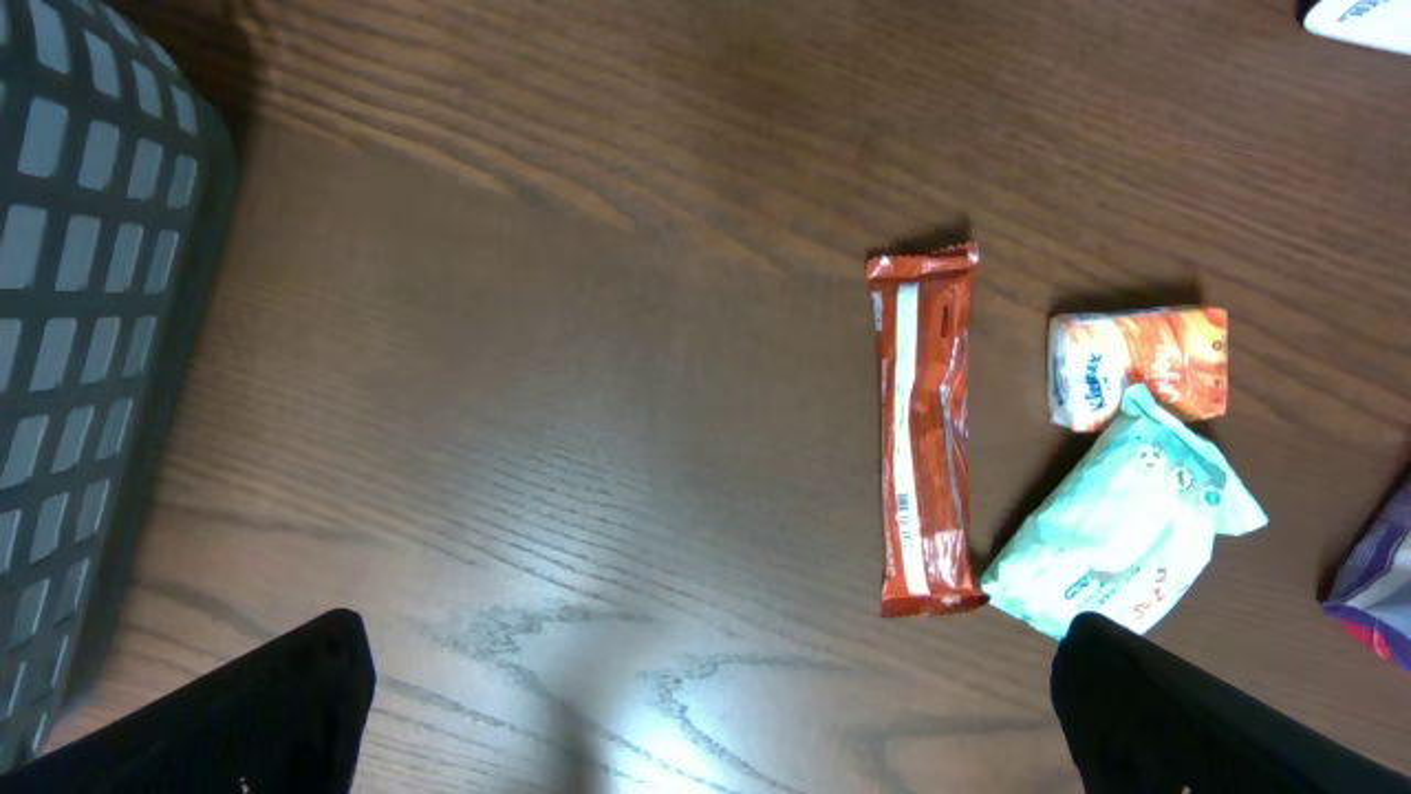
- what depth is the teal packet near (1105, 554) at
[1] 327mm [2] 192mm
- 1
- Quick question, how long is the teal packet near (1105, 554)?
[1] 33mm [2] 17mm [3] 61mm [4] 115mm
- 4
